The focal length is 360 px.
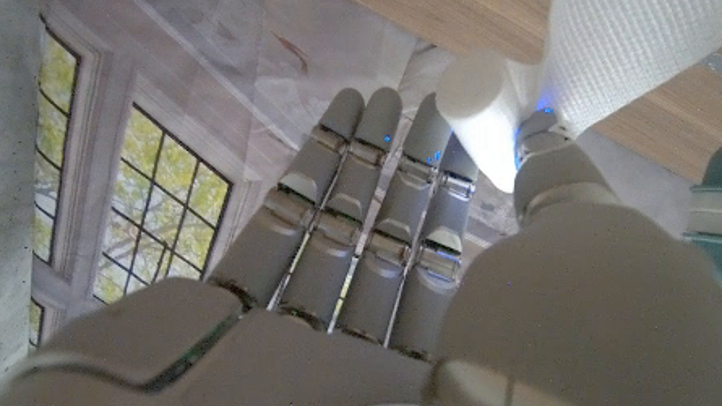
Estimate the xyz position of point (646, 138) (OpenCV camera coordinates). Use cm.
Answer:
(36.9, -7.5, 46.0)

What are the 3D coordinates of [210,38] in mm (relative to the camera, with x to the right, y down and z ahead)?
(-197, -196, 511)

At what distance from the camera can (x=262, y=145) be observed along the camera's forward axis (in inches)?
20.79

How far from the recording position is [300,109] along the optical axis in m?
0.520

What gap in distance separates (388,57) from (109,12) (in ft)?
1.206

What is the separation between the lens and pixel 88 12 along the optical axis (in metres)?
0.520

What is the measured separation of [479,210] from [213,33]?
0.426 meters

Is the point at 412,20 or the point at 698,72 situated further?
the point at 412,20

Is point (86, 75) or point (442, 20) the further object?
point (86, 75)

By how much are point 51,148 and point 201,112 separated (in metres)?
0.235

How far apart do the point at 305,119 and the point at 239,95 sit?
9.3cm

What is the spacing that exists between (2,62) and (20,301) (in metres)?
0.467

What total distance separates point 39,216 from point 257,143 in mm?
365

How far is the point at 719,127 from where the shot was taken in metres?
0.345

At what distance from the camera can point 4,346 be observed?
0.795 meters

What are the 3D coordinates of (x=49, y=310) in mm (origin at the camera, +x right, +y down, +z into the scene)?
(-517, 169, 610)

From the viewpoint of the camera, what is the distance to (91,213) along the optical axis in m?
0.569

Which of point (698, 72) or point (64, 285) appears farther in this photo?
point (64, 285)

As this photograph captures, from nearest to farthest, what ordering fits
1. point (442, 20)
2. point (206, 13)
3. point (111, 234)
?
point (442, 20)
point (206, 13)
point (111, 234)

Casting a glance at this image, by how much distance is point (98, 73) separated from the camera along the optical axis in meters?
0.531

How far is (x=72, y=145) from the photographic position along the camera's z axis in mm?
553

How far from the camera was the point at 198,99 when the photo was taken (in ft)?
1.718

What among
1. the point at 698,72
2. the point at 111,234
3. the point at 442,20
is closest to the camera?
the point at 698,72
